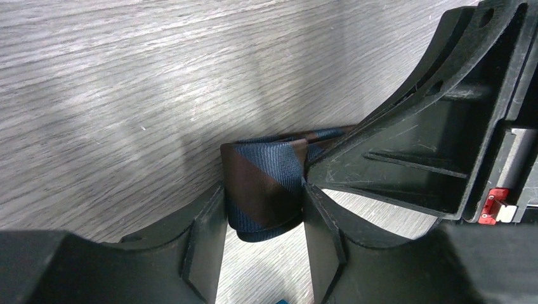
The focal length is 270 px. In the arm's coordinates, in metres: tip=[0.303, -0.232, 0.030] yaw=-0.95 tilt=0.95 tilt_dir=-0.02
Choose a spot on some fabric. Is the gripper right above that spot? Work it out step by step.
Fabric: pixel (266, 161)
Going straight down, the gripper lands at: (263, 186)
Gap right in the picture ≈ -0.012 m
Gap up in the picture ≈ 0.017 m
Picture right, in the arm's axes = (cos(yaw), sin(yaw)) = (cos(-0.95), sin(-0.95)) = (0.582, -0.813)
Picture up, in the arm's axes = (-sin(yaw), cos(yaw)) = (0.813, 0.582)
Move = gap right × picture right + gap up × picture up = -0.012 × (0.582, -0.813) + 0.017 × (0.813, 0.582) = (0.007, 0.020) m
Target = tip + move = (0.303, -0.232) + (0.007, 0.020) = (0.310, -0.212) m
Distance to move = √(0.007² + 0.020²) = 0.021 m
Lined up (within 0.02 m)? 0.021 ≥ 0.02, so no
